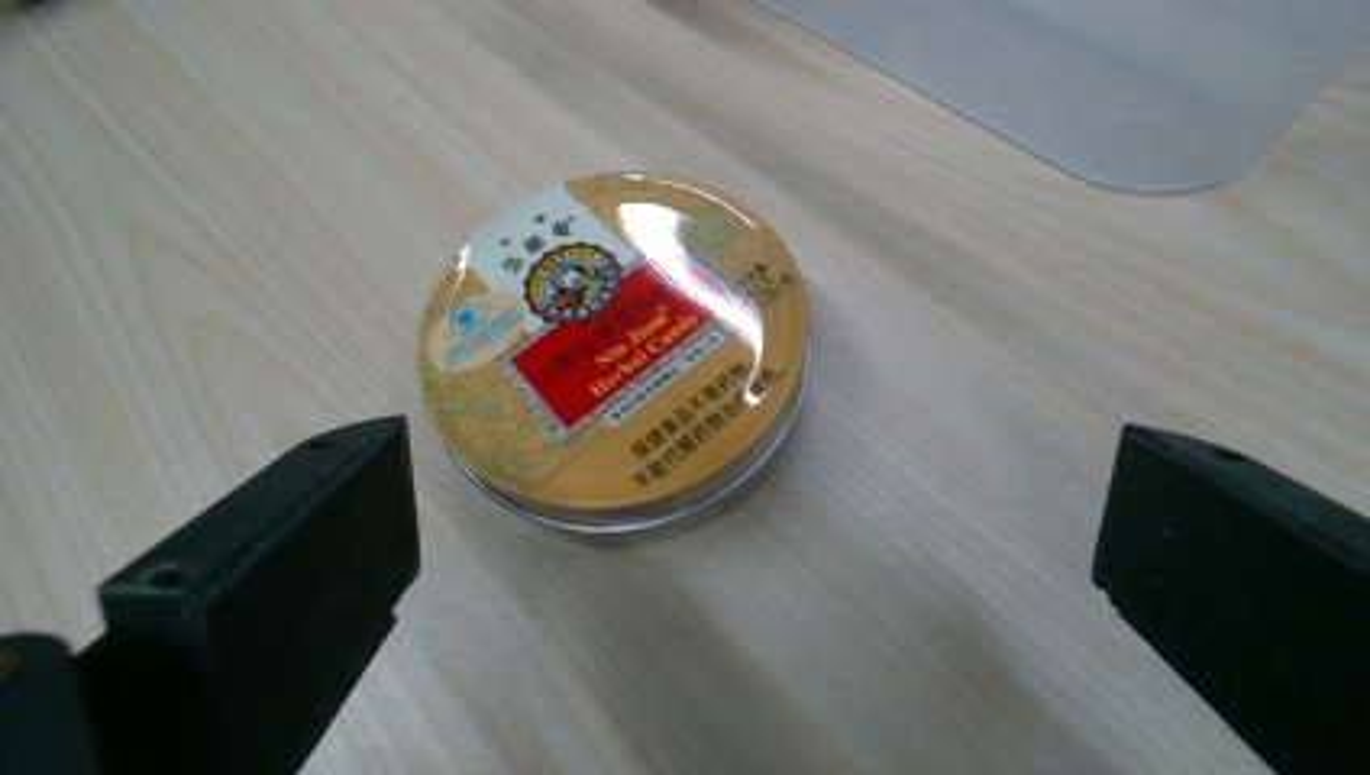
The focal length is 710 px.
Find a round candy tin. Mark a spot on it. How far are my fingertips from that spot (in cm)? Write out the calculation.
Where the fingertips would meet: pixel (739, 428), depth ≈ 11.2 cm
Round candy tin: pixel (615, 327), depth ≈ 12.3 cm
Forward = object depth - fingertip depth = 12.3 - 11.2 = 1.1 cm
Right of the fingertips ≈ -2.1 cm
Down from the fingertips ≈ -1.7 cm
Straight-line distance = √(forward² + right² + down²) = √(1.1² + (-2.1)² + (-1.7)²) = 2.9 cm
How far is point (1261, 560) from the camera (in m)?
0.065
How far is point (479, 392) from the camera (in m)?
0.119
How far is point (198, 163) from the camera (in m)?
0.187
